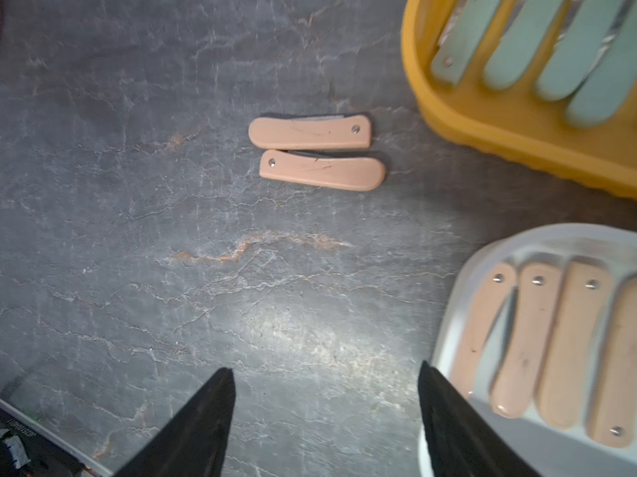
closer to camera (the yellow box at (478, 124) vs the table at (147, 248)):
The yellow box
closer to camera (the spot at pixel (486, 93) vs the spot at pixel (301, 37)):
The spot at pixel (486, 93)
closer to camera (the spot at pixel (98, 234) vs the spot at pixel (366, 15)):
The spot at pixel (366, 15)
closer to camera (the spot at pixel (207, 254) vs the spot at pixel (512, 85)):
The spot at pixel (512, 85)
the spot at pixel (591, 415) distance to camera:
0.171 meters
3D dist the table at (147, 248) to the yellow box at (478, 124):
0.284 meters
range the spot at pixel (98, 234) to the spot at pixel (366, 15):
0.313 meters
